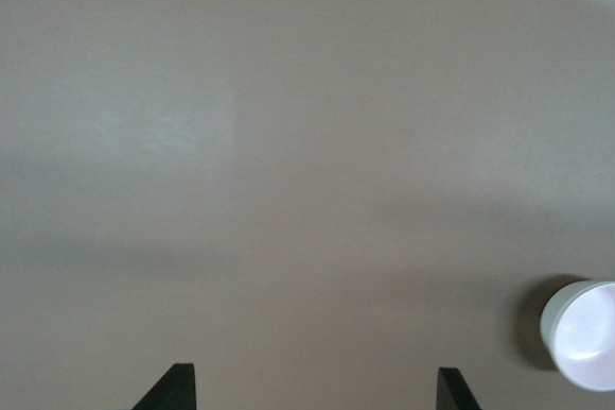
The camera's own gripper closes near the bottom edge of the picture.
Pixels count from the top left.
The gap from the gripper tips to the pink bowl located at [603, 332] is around 42.9 cm.
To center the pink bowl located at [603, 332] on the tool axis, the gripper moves 30.5 cm right and 7.4 cm down.
